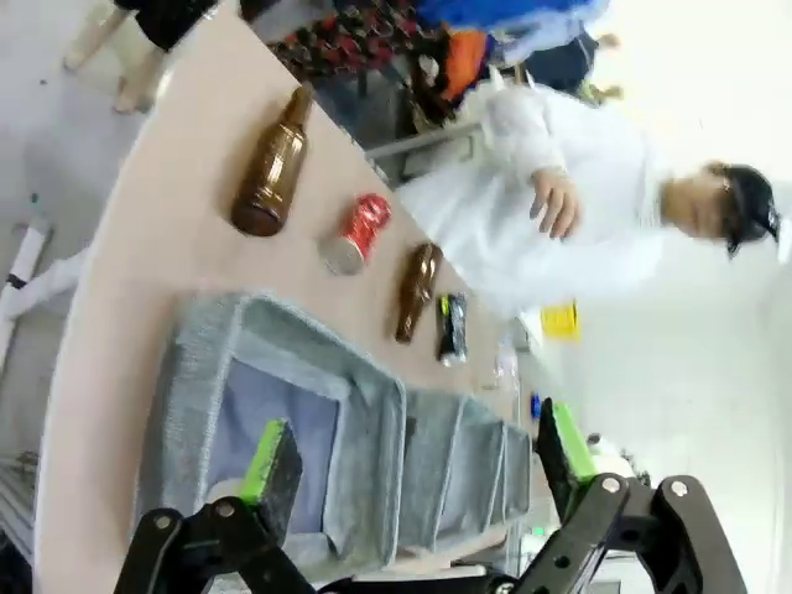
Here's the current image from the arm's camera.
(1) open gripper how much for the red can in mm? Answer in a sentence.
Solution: To fit around the red can, the fingers should spread 43 mm.
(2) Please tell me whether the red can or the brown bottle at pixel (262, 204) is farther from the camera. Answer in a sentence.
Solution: Between the red can and the brown bottle at pixel (262, 204), the object deeper in the scene is the red can.
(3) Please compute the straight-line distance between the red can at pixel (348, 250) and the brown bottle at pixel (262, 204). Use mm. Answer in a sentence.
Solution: The direct distance between the red can at pixel (348, 250) and the brown bottle at pixel (262, 204) works out to 149 mm.
